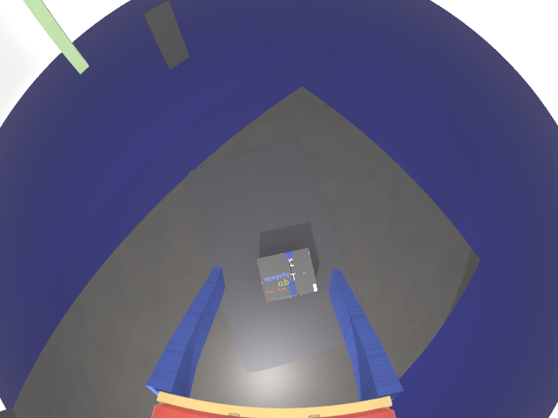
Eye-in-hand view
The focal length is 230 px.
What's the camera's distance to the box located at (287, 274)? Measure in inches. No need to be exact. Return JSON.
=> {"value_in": 14}
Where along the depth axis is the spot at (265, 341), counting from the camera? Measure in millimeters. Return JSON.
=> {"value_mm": 375}
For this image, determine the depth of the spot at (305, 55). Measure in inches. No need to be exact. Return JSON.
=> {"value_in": 55}
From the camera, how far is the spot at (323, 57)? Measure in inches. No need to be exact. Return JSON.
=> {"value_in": 55}
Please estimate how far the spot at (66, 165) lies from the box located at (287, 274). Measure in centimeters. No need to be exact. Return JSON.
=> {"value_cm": 191}
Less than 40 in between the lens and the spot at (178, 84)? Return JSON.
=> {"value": false}
